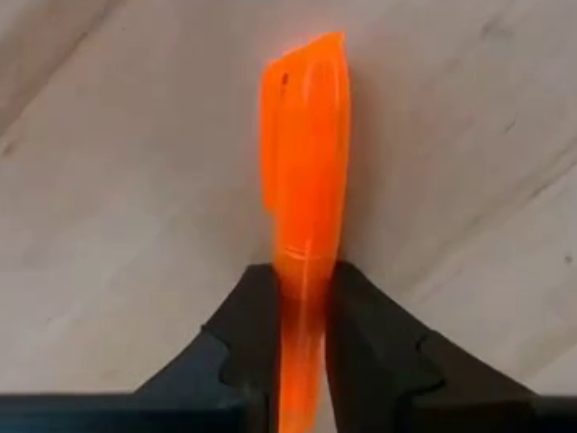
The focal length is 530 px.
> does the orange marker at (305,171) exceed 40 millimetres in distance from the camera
yes
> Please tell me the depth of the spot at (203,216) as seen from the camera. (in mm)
76 millimetres
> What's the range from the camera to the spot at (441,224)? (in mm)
81 millimetres
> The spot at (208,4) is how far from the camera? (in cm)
6.5 centimetres
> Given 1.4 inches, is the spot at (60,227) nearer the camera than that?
no
